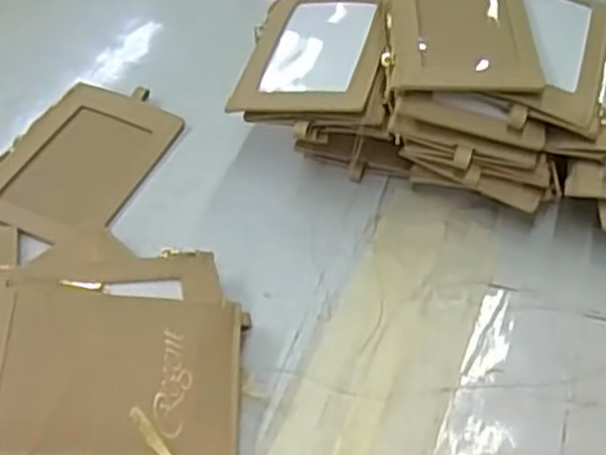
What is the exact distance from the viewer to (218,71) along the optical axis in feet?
1.62

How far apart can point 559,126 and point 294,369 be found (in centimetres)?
17.1

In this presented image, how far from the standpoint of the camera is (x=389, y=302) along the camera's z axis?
387 mm

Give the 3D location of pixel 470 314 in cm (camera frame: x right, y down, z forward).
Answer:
(8.2, 4.2, 38.3)

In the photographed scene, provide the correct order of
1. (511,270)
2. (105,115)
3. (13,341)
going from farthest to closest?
(105,115) > (511,270) > (13,341)

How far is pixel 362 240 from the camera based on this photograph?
41.2 cm

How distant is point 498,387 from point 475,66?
152 mm

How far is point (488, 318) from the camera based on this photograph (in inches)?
14.98

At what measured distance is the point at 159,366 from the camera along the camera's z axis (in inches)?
13.21

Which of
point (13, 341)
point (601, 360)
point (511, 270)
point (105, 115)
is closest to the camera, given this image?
point (13, 341)

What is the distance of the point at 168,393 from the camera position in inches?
13.03

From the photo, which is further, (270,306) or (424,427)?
(270,306)

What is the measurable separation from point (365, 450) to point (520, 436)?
2.67 inches

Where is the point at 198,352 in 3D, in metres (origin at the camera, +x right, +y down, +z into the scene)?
(-0.045, 0.054, 0.343)

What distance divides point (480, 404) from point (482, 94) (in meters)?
0.15

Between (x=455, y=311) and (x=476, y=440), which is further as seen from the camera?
(x=455, y=311)

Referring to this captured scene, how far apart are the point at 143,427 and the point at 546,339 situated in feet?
0.62

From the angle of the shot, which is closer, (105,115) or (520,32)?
(520,32)

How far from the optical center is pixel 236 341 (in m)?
0.35

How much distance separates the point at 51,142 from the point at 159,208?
0.262 feet

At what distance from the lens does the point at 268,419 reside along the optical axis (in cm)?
34.7

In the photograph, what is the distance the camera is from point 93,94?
473 mm

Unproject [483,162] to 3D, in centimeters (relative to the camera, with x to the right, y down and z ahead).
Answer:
(8.9, -3.2, 38.5)
